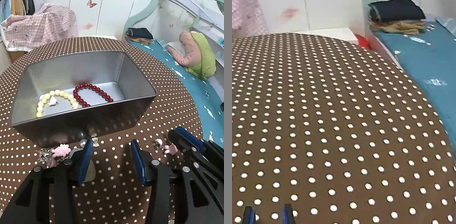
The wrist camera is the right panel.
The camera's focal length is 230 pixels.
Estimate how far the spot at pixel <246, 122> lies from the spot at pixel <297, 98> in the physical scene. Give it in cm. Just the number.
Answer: 5.7
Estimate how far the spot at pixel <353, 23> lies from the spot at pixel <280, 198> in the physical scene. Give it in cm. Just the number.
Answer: 159.9
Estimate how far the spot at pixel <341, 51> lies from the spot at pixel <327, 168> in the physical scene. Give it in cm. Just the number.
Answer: 21.6
